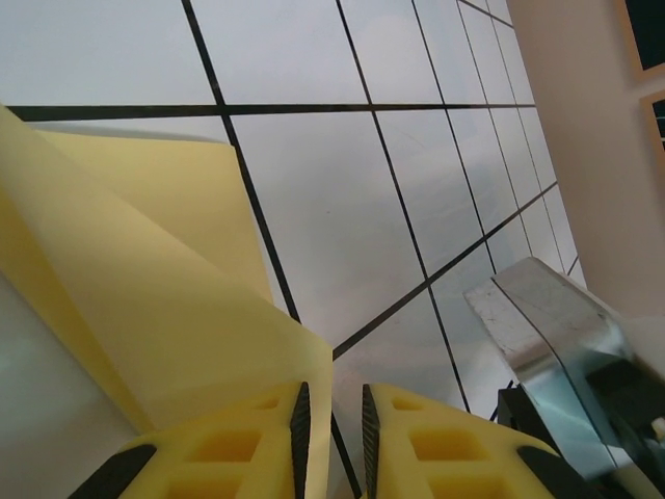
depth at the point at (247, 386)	0.130 m.
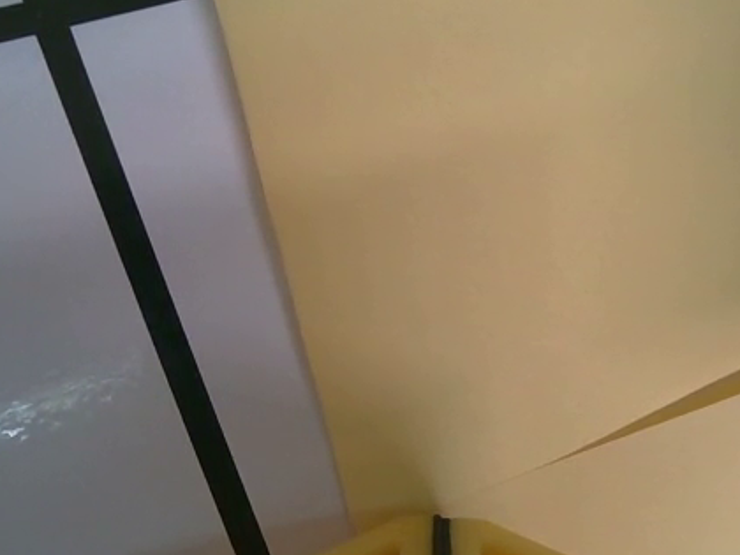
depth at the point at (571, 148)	0.099 m.
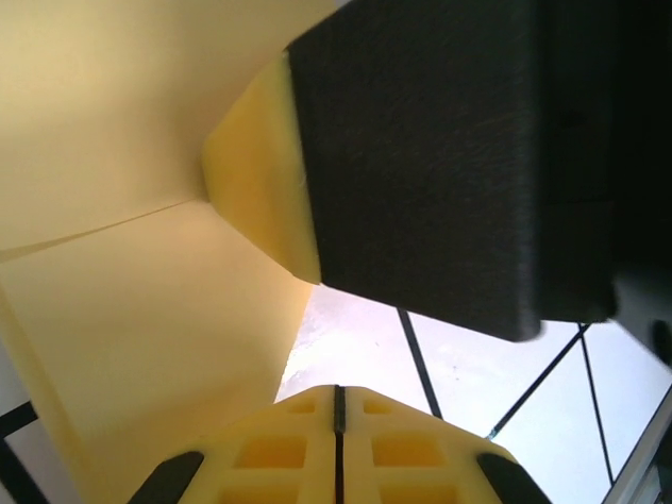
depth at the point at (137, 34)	0.088 m.
